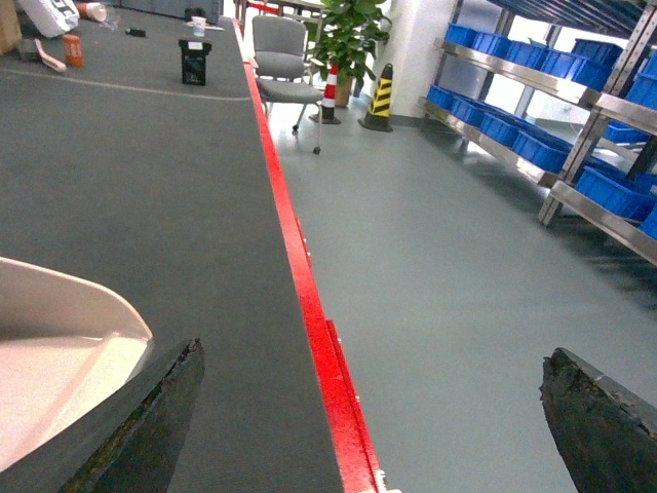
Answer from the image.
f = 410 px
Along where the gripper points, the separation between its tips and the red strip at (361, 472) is 14.7 cm.
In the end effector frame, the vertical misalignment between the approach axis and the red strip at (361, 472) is 28.9 cm down.
